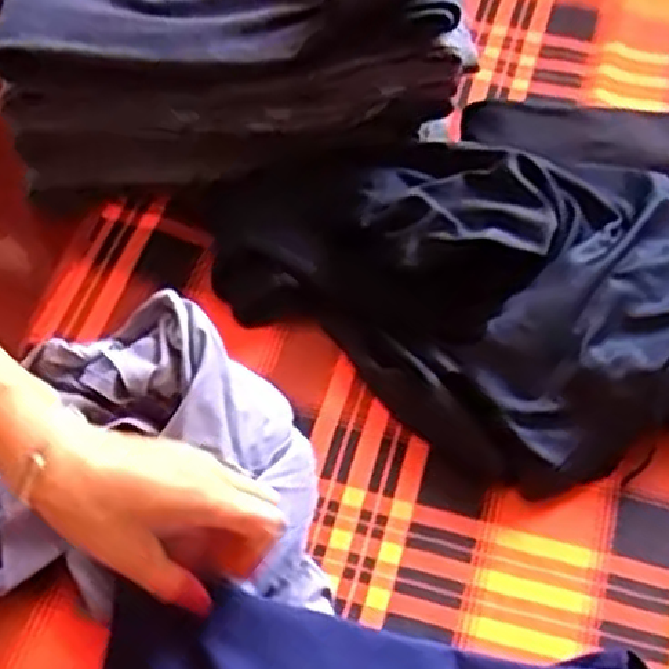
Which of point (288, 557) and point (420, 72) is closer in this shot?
point (288, 557)

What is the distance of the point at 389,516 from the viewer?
58.0cm

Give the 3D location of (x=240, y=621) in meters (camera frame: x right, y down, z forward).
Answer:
(-0.052, 0.157, 0.501)

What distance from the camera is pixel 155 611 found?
0.50m

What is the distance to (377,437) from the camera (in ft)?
2.02

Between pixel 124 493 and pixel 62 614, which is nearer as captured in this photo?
pixel 124 493

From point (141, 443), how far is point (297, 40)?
0.29m

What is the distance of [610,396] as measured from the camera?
591mm

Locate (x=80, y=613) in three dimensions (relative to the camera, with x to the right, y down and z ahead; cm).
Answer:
(-15.0, 16.4, 53.7)

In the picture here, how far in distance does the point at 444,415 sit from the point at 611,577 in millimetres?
142

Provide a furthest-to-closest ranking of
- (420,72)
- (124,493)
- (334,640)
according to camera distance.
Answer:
(420,72)
(334,640)
(124,493)

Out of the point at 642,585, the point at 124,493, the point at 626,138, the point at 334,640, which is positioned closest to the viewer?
the point at 124,493

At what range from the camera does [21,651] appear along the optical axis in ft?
1.71

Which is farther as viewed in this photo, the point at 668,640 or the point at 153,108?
the point at 153,108

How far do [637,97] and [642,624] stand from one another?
17.68 inches

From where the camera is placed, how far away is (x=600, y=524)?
593 millimetres

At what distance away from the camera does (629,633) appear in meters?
0.55

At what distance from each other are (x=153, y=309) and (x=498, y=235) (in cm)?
22.8

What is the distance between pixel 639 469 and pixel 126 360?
32.7cm

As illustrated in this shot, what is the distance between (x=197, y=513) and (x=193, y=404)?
9.6 cm

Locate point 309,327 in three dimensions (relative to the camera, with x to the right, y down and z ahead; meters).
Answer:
(-0.018, -0.004, 0.661)

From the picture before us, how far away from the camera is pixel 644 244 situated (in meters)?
0.63

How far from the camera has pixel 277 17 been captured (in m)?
0.63
